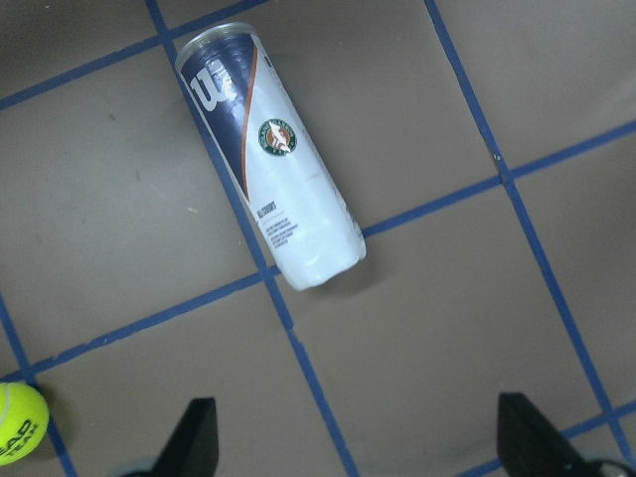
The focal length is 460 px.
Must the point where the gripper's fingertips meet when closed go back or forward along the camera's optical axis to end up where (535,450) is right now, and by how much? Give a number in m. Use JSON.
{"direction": "back", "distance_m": 0.041}

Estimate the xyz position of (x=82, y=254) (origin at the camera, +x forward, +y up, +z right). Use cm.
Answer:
(42.2, -1.4, -21.6)

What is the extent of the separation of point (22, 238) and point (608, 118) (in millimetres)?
550

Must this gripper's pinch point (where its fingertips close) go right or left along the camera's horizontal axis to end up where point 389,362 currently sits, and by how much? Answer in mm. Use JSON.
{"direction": "right", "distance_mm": 51}

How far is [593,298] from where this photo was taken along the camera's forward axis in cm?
42.0

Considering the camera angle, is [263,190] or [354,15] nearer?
[263,190]

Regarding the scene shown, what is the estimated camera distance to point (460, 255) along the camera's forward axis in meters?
0.42

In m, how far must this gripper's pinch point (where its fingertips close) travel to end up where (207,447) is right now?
0.05

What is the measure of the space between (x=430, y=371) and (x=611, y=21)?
0.36m

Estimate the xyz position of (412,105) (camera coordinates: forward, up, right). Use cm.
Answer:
(42.3, 12.3, 8.6)

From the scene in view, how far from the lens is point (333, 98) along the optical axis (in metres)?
0.42

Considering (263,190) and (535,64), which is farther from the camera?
(535,64)

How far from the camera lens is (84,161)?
0.42 metres

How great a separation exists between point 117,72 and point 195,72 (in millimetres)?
115

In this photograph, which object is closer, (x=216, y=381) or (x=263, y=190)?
(x=263, y=190)

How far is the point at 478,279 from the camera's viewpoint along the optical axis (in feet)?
1.38

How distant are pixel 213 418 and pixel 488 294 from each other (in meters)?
0.34

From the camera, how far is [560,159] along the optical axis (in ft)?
1.39

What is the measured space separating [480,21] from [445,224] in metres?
0.19

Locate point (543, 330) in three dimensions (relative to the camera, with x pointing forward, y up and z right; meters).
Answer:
(0.420, -0.082, 0.204)

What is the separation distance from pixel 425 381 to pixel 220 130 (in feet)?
0.93

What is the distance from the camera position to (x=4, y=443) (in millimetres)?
360

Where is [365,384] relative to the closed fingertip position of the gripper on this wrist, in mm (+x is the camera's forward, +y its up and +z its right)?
(260, -73, 30)

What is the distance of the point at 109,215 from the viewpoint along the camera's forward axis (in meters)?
0.42

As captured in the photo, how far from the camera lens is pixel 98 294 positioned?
42.2cm
